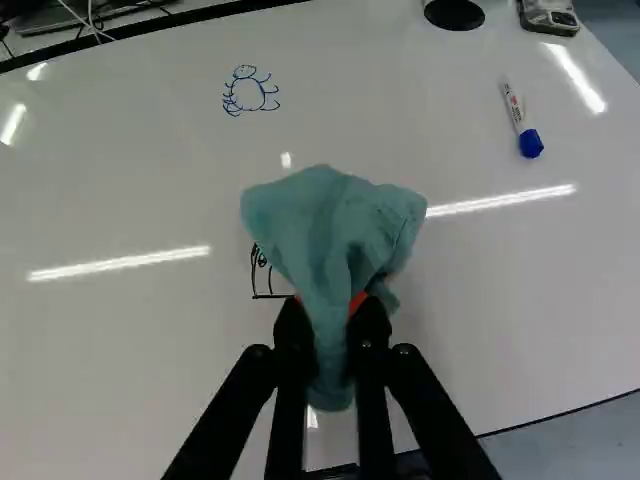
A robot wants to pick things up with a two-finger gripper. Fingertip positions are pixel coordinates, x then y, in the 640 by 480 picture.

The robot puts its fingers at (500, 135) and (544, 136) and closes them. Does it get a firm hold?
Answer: Yes

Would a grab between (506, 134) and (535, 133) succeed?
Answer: Yes

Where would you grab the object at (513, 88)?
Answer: [[501, 125], [534, 123]]

